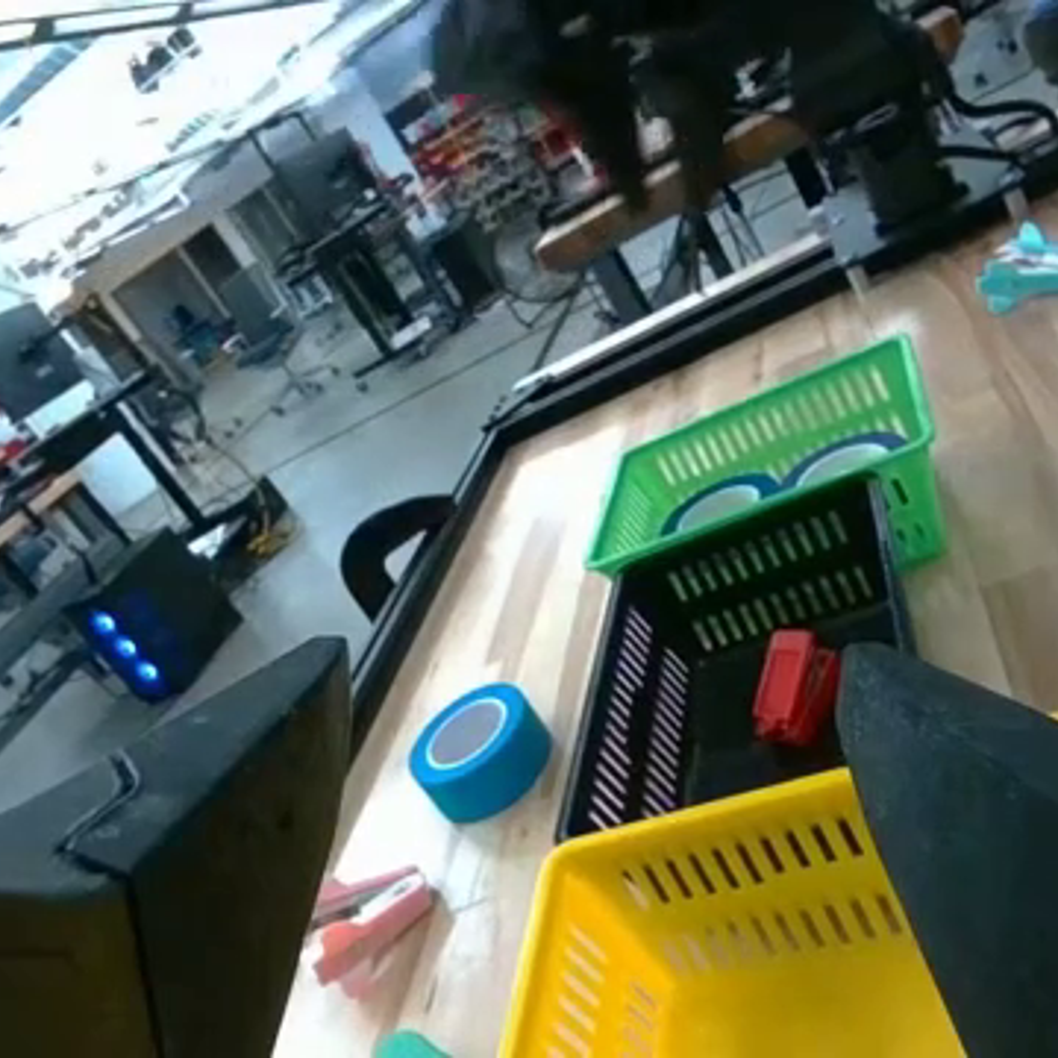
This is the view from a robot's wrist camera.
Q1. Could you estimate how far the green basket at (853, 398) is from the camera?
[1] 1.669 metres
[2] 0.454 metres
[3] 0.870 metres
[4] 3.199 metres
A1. [2] 0.454 metres

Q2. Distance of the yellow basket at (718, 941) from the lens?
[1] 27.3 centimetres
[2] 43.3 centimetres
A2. [1] 27.3 centimetres

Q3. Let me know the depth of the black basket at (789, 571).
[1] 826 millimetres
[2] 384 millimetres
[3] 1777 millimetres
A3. [2] 384 millimetres

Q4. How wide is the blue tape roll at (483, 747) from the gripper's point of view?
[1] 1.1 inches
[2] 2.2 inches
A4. [2] 2.2 inches

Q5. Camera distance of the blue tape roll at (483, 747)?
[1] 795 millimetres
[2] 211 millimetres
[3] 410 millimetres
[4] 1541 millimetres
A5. [3] 410 millimetres

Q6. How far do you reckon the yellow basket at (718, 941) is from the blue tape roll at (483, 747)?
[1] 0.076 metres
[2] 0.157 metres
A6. [2] 0.157 metres

